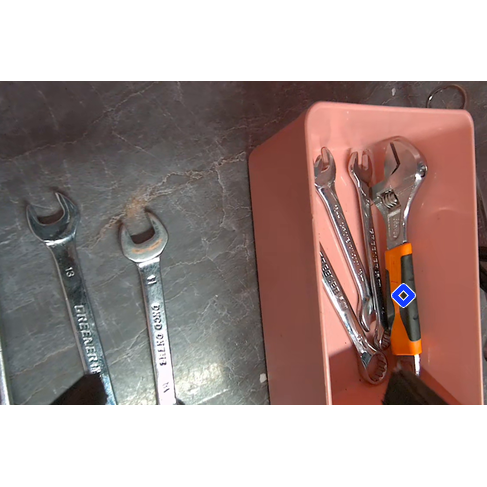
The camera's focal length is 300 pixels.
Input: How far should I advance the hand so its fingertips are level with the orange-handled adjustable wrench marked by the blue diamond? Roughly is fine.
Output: About 15 cm along the axis.
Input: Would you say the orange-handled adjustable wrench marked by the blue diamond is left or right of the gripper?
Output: Looks like right.
